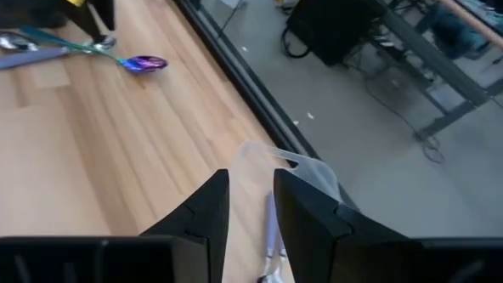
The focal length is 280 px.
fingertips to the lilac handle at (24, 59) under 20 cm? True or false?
False.
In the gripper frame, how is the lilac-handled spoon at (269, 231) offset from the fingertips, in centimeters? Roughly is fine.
Right by 4 cm, then down by 20 cm, then forward by 20 cm.
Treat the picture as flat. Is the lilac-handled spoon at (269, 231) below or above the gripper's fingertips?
Below.
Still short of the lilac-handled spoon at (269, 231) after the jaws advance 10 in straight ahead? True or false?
False.
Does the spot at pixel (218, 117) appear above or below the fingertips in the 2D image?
Above.
